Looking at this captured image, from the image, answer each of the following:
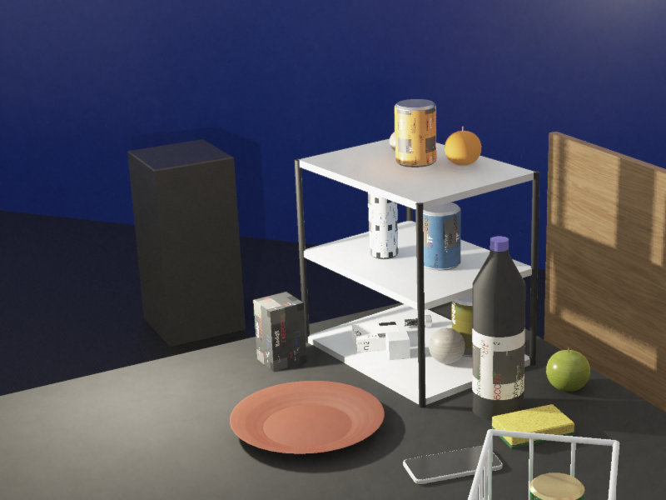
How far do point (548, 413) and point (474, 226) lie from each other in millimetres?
2670

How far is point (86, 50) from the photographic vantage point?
16.735 ft

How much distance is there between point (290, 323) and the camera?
89.32 inches

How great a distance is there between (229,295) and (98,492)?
222.5cm

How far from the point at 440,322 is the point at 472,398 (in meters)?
0.352

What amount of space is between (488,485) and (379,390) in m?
0.466

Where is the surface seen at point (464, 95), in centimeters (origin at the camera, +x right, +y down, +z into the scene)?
(48.5, -57.1, 451.2)

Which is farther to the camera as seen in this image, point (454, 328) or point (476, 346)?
point (454, 328)

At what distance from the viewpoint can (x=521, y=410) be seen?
2.082 meters

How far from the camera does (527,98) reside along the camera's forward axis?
442.1cm

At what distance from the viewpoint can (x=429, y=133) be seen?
2.180 meters

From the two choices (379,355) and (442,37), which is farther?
(442,37)

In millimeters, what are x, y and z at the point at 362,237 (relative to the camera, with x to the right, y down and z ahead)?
(58, -24, 2390)

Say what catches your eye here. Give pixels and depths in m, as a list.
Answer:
- can (415, 132): 2.172 m
- bolt (414, 322): 2.406 m

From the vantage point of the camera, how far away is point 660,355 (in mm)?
2430

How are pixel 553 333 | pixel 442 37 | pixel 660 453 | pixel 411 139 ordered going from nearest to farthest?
pixel 660 453 < pixel 411 139 < pixel 553 333 < pixel 442 37

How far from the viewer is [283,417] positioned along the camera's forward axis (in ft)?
6.883

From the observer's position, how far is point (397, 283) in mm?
2155
